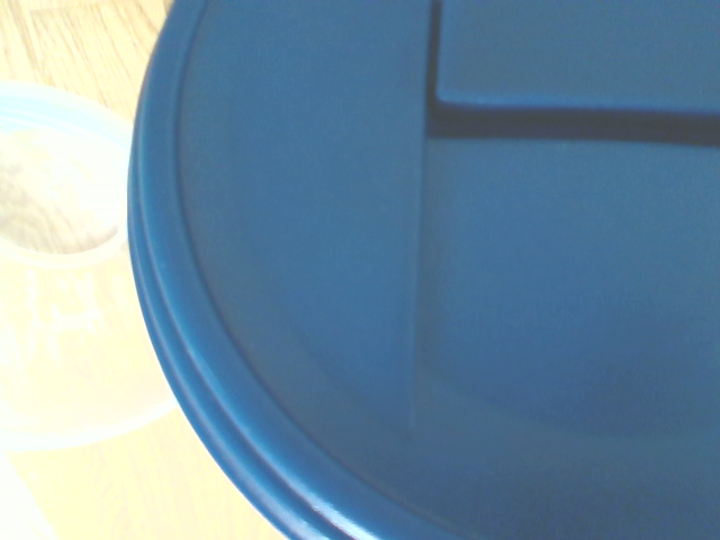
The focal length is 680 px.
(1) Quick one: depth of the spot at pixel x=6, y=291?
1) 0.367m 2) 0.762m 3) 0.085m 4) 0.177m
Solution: 1
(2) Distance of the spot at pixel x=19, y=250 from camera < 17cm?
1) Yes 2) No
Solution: 2
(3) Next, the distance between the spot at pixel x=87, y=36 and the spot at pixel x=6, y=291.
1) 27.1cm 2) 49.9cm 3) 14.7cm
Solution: 3
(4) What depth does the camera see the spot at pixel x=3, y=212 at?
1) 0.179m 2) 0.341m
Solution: 2
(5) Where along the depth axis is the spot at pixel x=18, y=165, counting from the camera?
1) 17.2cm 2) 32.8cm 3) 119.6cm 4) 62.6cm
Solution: 2
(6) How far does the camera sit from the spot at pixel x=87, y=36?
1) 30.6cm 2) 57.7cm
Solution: 1
